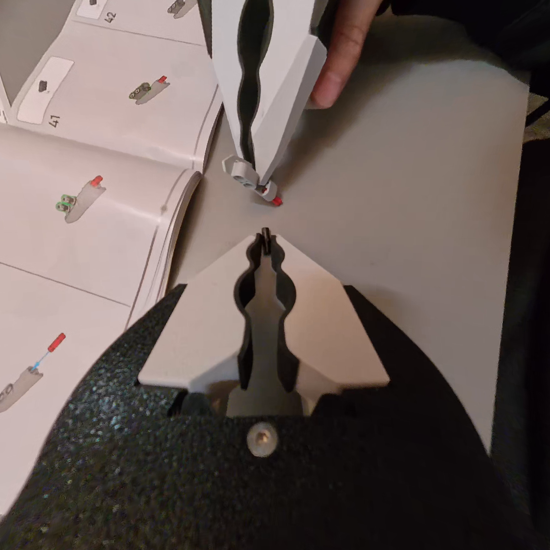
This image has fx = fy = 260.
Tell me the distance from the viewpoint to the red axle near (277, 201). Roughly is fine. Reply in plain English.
The camera's distance to the red axle near (277, 201) comes out to 15 centimeters.

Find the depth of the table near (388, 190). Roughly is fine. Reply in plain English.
The photo places the table near (388, 190) at a depth of 16 centimeters.

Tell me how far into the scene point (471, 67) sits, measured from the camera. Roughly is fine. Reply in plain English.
Point (471, 67) has a depth from the camera of 18 centimeters.

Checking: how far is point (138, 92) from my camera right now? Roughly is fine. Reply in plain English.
The camera is separated from point (138, 92) by 16 centimeters.

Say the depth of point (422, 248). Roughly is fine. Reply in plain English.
Relative to the camera, point (422, 248) sits at a depth of 16 centimeters.

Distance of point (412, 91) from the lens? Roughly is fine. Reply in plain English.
Point (412, 91) appears at a camera distance of 18 centimeters.

